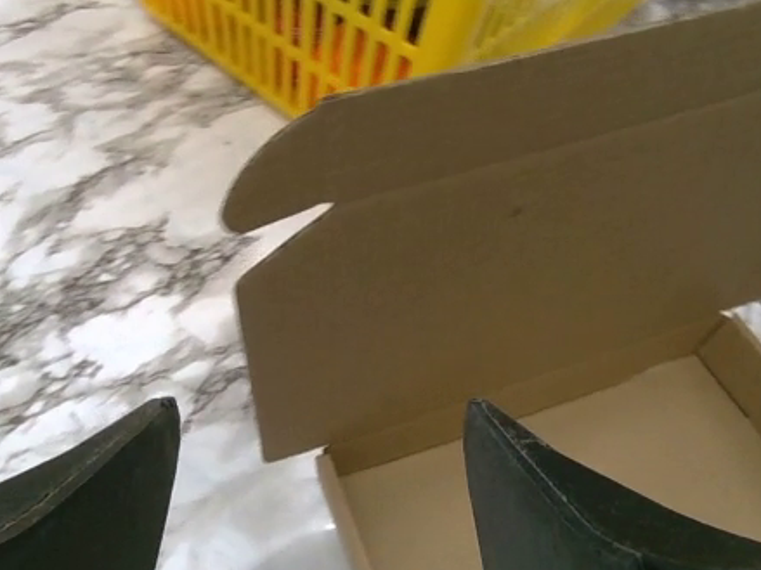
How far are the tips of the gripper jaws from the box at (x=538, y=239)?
0.099 meters
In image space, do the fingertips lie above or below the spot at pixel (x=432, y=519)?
above
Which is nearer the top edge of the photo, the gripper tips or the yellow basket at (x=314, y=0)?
the yellow basket at (x=314, y=0)
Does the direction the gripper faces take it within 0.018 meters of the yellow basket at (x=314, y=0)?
no
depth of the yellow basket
0.365 meters
